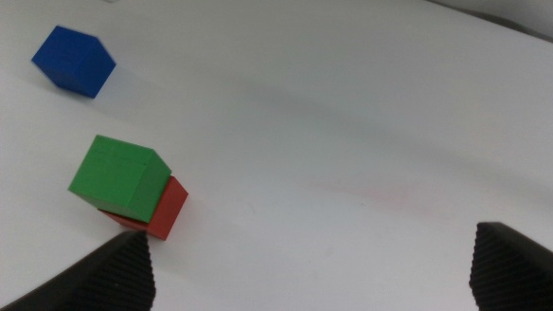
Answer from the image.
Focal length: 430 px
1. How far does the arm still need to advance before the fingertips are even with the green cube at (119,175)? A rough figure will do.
194mm
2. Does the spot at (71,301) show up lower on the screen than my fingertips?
yes
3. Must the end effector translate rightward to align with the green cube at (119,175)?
no
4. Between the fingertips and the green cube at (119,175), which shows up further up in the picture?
the green cube at (119,175)
